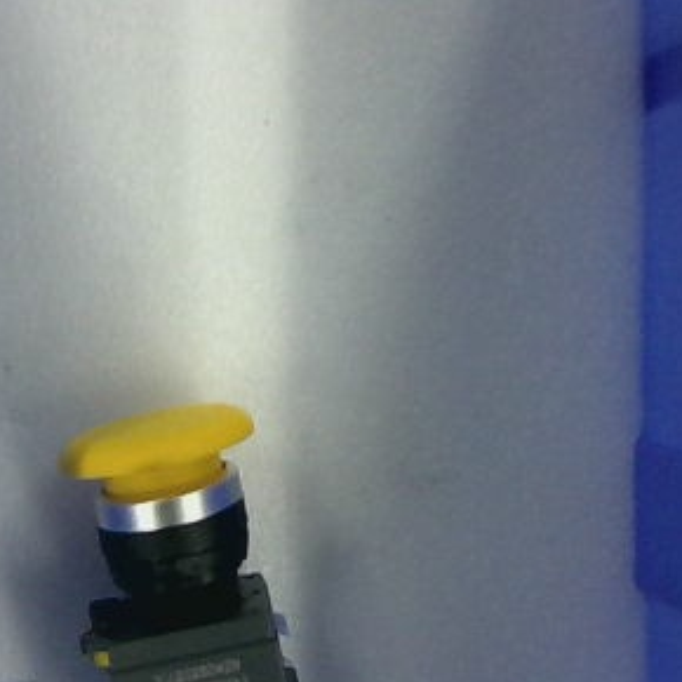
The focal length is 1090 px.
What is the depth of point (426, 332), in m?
0.256
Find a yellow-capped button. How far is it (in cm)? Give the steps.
Position in the image: (158, 455)
Opposite edges: (66, 473), (248, 437)
Apparent span = √((248 − 66)² + (473 − 437)²) = 186 px
Actual span ≈ 3.8 cm
Depth = focal length × actual span ÷ apparent span = 1090 × 3.8 ÷ 186 = 22.3 cm
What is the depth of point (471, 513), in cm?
25.8
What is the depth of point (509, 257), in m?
0.257
